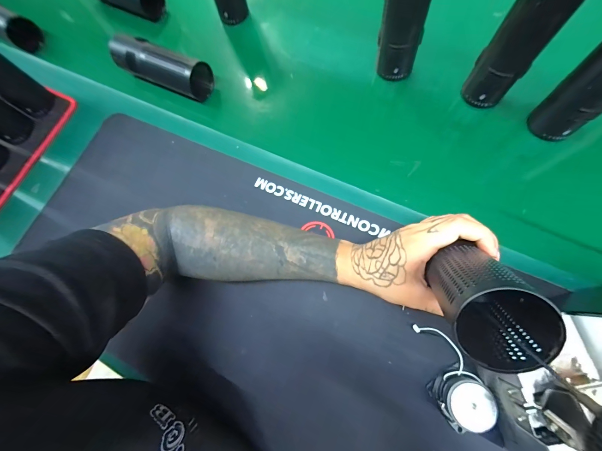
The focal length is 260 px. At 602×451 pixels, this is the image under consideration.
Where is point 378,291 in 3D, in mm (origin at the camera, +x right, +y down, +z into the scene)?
(76, 65, 257)

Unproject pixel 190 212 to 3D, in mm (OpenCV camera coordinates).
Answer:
(-121, -14, 285)

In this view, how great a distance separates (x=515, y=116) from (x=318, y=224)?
0.360 m

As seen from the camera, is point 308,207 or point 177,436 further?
point 308,207

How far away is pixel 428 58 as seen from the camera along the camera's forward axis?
1.335 ft

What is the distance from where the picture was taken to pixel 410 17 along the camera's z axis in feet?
1.093

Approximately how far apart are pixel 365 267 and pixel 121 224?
24.8 cm

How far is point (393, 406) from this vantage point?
291 mm

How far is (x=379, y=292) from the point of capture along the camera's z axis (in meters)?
0.257

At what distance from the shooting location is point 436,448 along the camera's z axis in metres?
0.265

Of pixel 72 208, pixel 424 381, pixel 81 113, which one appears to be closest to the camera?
pixel 424 381

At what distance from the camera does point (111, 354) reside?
0.308 m

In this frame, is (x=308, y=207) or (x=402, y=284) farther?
(x=308, y=207)

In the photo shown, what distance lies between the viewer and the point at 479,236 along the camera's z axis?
21.7 centimetres

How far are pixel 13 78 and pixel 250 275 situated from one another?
635 mm

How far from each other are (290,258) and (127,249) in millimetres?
154

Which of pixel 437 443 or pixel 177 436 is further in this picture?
pixel 437 443

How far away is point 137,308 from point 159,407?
0.284 ft

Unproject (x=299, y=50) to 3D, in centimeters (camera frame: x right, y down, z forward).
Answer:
(-0.3, -30.6, 45.4)

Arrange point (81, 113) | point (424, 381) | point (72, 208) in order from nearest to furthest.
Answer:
point (424, 381) → point (72, 208) → point (81, 113)

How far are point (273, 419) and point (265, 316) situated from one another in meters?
0.110

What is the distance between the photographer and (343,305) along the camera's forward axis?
0.310m

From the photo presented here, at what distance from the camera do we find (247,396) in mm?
297
